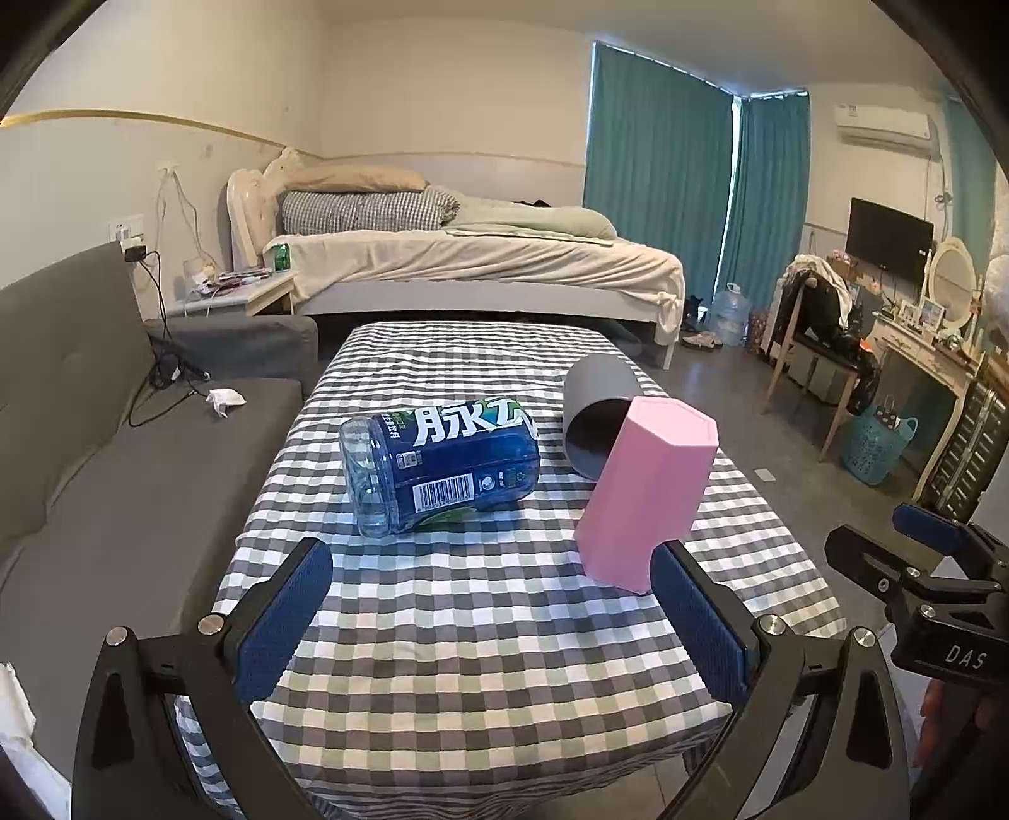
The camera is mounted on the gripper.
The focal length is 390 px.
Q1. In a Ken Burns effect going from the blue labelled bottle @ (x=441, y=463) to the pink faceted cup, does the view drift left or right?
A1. Right

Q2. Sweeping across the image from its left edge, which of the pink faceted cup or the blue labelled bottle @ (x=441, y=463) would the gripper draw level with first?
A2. The blue labelled bottle

